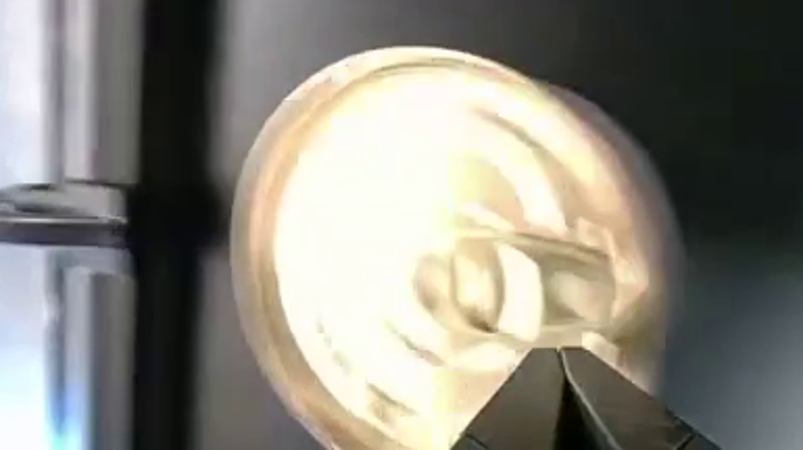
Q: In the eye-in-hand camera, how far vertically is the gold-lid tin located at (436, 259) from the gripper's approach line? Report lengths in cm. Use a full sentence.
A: In the end effector frame, the vertical misalignment between the approach axis and the gold-lid tin located at (436, 259) is 1.6 centimetres up.
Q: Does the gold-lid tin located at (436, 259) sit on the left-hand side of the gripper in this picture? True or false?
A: true
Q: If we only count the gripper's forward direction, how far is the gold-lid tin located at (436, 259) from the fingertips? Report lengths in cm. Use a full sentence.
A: Projected onto the approach axis, the distance from the fingertips to the gold-lid tin located at (436, 259) comes to 1.5 centimetres.
